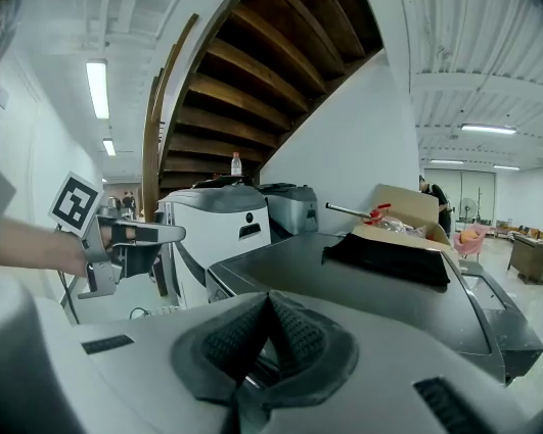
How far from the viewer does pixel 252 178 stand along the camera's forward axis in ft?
6.85

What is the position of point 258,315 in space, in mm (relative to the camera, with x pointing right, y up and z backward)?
(-9, -65, -92)

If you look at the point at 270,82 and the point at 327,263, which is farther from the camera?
the point at 270,82

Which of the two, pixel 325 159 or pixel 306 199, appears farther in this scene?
pixel 325 159

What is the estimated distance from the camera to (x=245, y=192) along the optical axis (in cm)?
76.9

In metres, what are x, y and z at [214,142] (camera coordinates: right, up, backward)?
(-0.584, 0.761, -1.431)

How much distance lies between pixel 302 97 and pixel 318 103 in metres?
0.19

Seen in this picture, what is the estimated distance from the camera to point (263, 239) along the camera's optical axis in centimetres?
87.4

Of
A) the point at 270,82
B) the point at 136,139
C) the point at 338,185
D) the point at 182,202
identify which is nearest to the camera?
the point at 182,202

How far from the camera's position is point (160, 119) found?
45.69 inches

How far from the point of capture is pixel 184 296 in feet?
2.35

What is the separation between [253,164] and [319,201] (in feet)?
3.35

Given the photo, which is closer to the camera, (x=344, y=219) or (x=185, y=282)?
(x=185, y=282)

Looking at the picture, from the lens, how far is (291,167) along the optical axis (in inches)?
68.07

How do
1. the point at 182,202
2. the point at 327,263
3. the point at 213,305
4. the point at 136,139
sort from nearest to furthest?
the point at 213,305 → the point at 327,263 → the point at 182,202 → the point at 136,139

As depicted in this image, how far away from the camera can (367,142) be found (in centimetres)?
120.4

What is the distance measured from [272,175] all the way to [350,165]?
0.94 m

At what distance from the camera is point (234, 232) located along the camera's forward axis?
0.70 metres

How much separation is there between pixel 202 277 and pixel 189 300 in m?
0.20

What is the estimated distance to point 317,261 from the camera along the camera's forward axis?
41.3 centimetres

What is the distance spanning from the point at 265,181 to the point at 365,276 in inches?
71.60

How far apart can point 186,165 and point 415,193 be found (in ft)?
7.08

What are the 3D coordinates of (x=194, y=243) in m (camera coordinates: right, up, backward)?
(-0.342, -0.119, -0.645)
